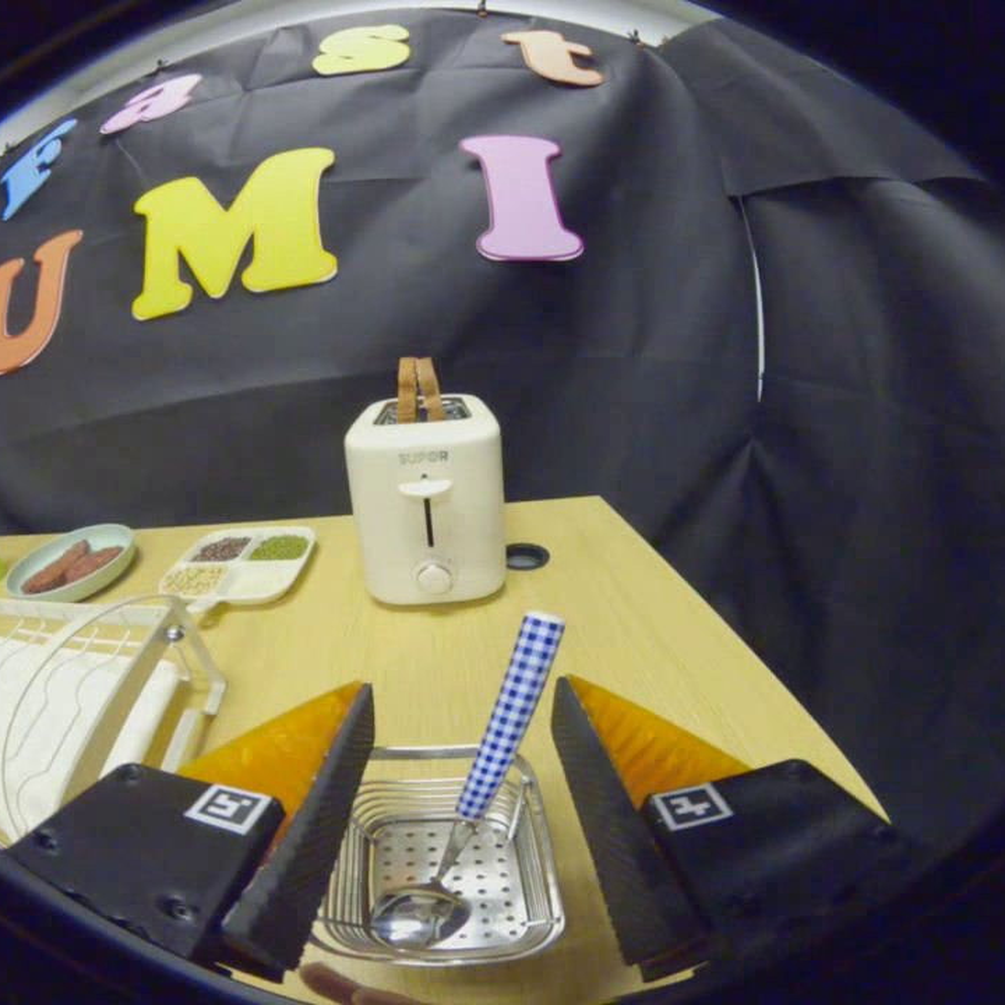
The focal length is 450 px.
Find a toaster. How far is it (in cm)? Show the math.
Position in the image: (426, 465)
Edge pixels: (352, 506), (501, 493)
Size in pixels = √((501 - 352)² + (506 - 493)²) = 150 px
Physical size ≈ 11.6 cm
Depth = focal length × physical size / size in pixels = 450 × 11.6 / 150 = 34.8 cm
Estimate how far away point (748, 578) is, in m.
0.74
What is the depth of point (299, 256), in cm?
51.1
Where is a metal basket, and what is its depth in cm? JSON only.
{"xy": [401, 818], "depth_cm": 17.4}
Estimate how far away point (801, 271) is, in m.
0.45
